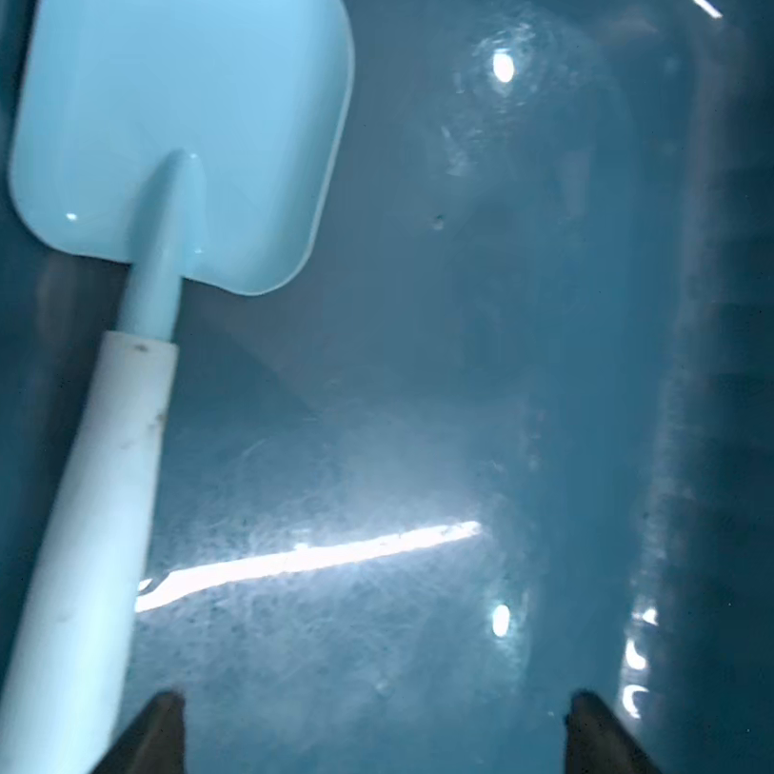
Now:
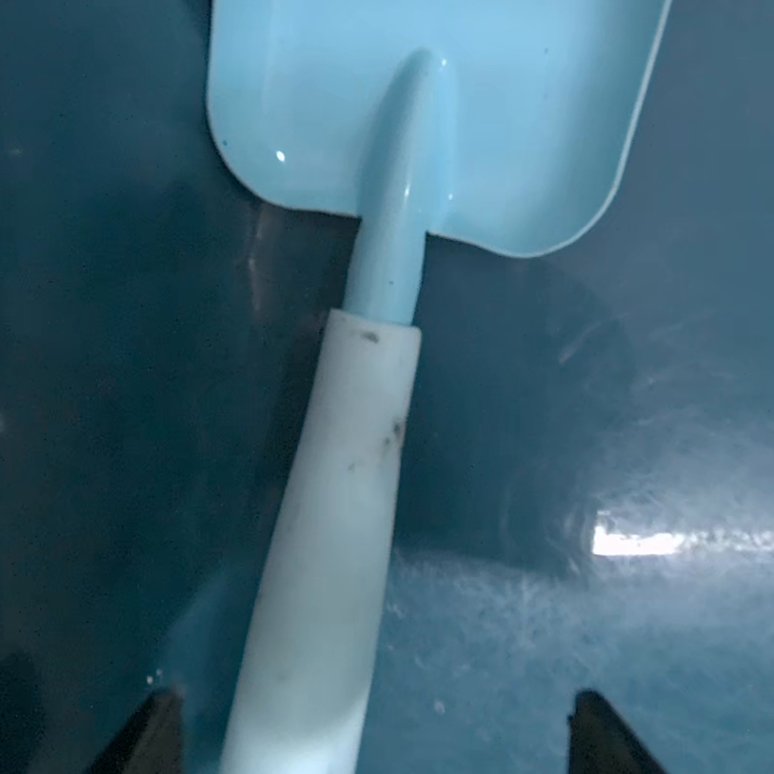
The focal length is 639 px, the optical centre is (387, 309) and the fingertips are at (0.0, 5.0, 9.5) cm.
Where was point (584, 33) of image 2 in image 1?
[283, 152]
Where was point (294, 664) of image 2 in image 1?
[73, 607]
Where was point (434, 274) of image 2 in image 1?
[180, 314]
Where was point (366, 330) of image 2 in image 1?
[137, 343]
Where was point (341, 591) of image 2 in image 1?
[113, 546]
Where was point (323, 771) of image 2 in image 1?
[95, 691]
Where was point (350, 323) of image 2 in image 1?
[124, 338]
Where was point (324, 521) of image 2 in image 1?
[101, 488]
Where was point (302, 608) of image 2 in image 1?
[81, 561]
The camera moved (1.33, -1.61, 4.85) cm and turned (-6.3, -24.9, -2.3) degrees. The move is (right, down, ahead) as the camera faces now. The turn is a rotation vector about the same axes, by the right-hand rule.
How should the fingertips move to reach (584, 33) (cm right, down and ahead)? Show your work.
In image 1: (283, 152)
Lens distortion: small, but non-square pixels can throw off triangulation
Depth ≈ 10.6 cm
Right of the camera ≈ 3.3 cm
Down from the camera ≈ -4.3 cm
From the fingertips = (right, down, depth) − fingertips = (3.3, -4.3, 10.6) − (0.0, 5.0, 9.5) = (3.3, -9.3, 1.1) cm
Between the fingers? no
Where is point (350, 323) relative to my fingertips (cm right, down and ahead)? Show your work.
In image 1: (124, 338)
Lens distortion: small
Corrected for the turn = (124, 338) rotated by (6.3, 24.9, 2.3) degrees = (416, 263)
Shift in x = 416 − 350 = 66 px
Pixels from centre = 416 − 387 = 29 px
Depth = (focal length × move right − pixels from centre × move ahead) / shift = (639 × 1.33 − 29 × 4.85) / 66 = (849.87 − 140.65) / 66 = 709.22 / 66 = 10.7 cm
Right of the camera = (x − centre x) × depth / focal length = (350 − 387) × 10.7 / 639 = -0.6 cm
Down from the camera = (y − centre y) × depth / focal length = (323 − 309) × 10.7 / 639 = 0.2 cm
From the fingertips = (right, down, depth) − fingertips = (-0.6, 0.2, 10.7) − (0.0, 5.0, 9.5) = (-0.6, -4.8, 1.2) cm
Between the fingers? no
